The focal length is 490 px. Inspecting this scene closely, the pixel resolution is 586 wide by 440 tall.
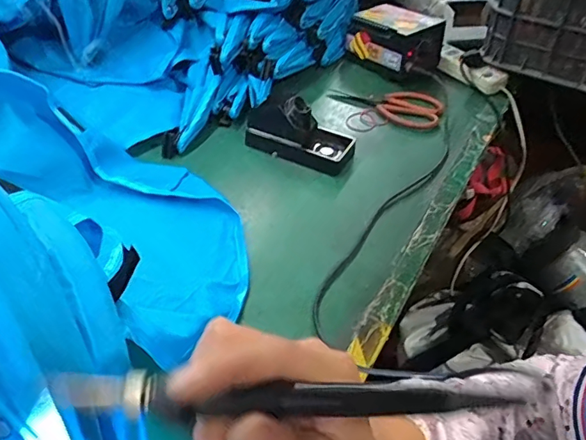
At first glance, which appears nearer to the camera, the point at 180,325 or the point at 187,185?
the point at 180,325

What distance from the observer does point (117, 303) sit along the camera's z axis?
380mm

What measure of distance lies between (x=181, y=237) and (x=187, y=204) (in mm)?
50

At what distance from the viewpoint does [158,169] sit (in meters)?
0.653

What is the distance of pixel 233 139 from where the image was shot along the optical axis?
2.375ft

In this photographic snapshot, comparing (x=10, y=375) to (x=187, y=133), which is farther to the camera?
(x=187, y=133)

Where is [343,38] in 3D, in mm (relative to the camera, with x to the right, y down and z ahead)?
(89, -316, 855)

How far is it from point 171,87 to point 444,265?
660mm

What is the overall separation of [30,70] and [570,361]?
80.4 cm

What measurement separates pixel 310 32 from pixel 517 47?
1.051 ft

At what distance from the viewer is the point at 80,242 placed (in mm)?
390

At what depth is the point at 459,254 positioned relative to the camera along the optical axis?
41.76 inches

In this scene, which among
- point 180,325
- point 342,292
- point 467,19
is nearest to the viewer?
point 180,325

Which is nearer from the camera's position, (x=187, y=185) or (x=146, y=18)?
(x=187, y=185)

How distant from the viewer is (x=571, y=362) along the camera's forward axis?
35.7cm

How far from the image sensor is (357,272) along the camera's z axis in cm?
57.6

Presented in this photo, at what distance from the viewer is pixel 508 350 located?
868 millimetres

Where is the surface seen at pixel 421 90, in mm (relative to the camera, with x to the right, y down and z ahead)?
(209, -211, 799)

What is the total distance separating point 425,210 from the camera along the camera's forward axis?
64.4cm

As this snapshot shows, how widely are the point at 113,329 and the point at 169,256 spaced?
7.79 inches

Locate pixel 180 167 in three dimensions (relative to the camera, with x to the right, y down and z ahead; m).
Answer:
(-0.152, -0.070, 0.660)

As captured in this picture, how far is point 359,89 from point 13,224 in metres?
0.701

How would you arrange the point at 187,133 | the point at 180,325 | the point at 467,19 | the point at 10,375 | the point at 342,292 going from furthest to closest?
the point at 467,19 > the point at 187,133 > the point at 342,292 > the point at 180,325 > the point at 10,375
